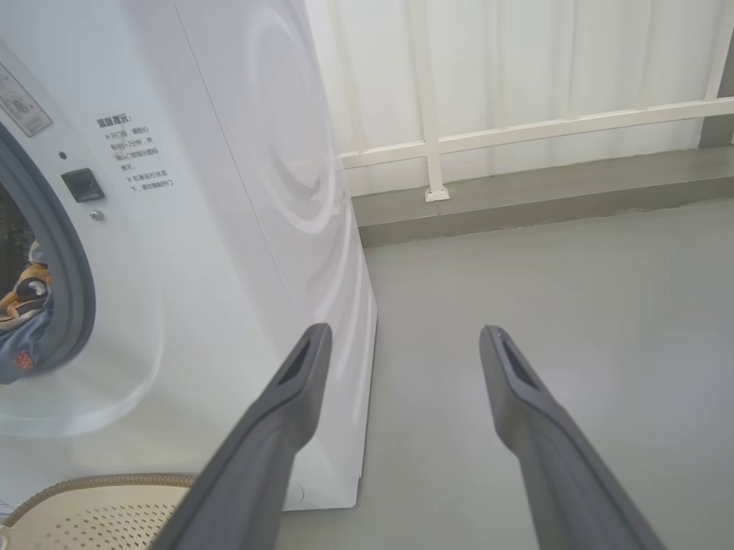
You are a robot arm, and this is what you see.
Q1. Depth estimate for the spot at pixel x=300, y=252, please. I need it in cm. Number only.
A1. 41.7

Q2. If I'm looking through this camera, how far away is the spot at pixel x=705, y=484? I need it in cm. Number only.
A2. 42.5

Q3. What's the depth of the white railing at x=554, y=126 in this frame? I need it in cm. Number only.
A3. 105.0

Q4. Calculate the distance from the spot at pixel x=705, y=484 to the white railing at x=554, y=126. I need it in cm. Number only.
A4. 92.9

